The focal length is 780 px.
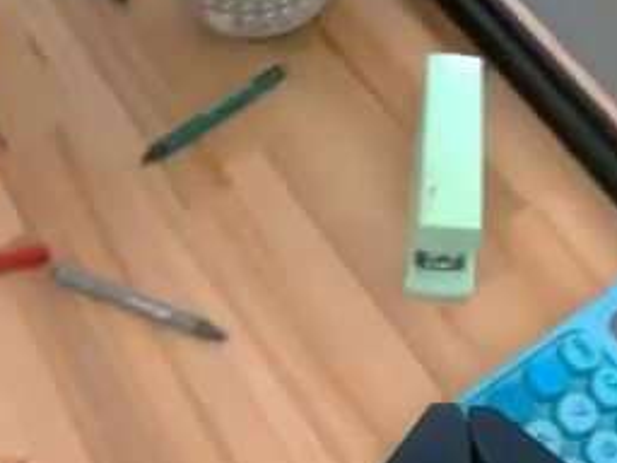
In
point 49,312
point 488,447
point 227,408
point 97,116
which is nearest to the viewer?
point 488,447

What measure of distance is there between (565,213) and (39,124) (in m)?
0.274

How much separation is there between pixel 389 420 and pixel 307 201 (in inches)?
4.69

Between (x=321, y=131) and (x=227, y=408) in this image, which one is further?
(x=321, y=131)

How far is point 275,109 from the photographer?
0.424m

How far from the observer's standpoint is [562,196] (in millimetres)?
389

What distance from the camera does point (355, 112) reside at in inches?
16.57

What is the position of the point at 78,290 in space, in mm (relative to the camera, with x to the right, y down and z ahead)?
(-107, 29, 378)

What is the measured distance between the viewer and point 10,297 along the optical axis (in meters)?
0.380

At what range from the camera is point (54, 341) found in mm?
368

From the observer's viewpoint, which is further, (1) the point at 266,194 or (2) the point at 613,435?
(1) the point at 266,194

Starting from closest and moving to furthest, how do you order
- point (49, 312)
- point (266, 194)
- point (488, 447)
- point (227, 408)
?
point (488, 447) → point (227, 408) → point (49, 312) → point (266, 194)

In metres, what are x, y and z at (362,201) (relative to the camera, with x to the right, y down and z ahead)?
(0.028, -0.014, 0.394)

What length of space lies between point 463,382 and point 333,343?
0.062 metres

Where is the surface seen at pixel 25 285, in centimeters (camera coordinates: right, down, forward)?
(-13.2, 2.7, 38.3)

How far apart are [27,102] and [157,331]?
0.501 ft

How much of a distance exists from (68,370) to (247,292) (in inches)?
3.42

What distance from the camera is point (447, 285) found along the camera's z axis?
1.186 ft

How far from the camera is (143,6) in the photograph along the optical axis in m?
0.464

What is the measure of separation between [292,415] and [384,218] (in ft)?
0.357

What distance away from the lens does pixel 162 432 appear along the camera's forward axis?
1.129 ft

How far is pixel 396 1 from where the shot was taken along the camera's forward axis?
0.457 meters

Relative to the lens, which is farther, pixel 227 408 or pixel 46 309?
pixel 46 309
